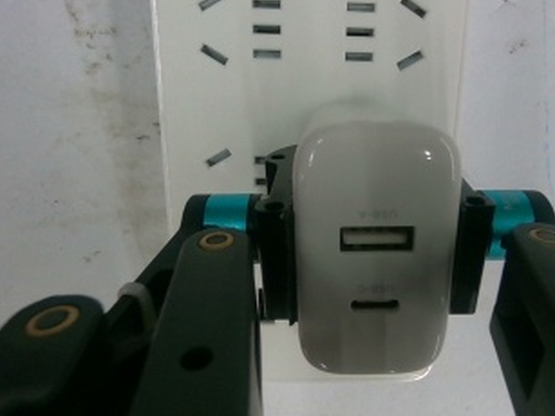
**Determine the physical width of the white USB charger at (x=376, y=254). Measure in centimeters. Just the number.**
3.3

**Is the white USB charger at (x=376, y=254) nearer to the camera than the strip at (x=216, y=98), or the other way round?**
white USB charger

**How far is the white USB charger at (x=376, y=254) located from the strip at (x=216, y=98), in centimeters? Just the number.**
6.0

